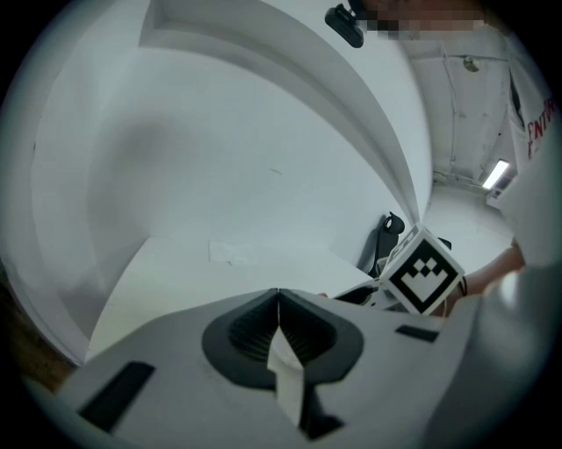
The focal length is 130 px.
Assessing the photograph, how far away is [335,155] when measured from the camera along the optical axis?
51.9cm

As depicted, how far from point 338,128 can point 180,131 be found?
58.9cm

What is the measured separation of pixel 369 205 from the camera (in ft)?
2.647

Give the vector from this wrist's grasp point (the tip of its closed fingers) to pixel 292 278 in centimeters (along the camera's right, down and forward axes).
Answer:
(2.6, 10.1, 24.8)

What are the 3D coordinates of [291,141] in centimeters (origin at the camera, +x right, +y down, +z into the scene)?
(3.5, -28.2, 40.7)

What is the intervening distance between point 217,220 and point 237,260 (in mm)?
135

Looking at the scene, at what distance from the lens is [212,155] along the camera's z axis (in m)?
0.313

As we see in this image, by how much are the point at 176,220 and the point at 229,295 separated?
0.857ft

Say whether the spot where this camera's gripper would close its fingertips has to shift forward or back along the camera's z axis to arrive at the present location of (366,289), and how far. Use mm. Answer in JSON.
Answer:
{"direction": "forward", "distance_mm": 64}

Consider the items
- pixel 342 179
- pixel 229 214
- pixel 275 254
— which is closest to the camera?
pixel 229 214

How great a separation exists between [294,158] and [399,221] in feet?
3.871

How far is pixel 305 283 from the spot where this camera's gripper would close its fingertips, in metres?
0.273

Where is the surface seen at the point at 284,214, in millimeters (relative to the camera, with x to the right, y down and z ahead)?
(12, -36, 489)

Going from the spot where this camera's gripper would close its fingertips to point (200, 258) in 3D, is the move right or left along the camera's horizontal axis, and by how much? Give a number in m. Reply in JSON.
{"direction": "left", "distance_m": 0.214}

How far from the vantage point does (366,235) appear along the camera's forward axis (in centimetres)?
93.8

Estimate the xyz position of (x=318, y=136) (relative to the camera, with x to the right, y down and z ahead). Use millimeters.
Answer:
(145, -342, 449)

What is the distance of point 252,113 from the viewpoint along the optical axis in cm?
31.9

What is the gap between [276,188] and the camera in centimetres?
44.1

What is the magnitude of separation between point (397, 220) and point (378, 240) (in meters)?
0.315

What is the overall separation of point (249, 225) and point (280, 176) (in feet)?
0.644

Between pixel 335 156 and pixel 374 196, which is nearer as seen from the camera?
pixel 335 156

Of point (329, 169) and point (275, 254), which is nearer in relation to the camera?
point (275, 254)

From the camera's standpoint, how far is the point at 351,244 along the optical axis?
845 millimetres

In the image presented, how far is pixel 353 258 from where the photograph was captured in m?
0.947

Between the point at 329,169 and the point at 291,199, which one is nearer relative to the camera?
the point at 291,199

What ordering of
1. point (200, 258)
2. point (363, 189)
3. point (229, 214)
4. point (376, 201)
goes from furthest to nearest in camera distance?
point (376, 201), point (363, 189), point (229, 214), point (200, 258)

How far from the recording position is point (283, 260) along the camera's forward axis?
0.440 meters
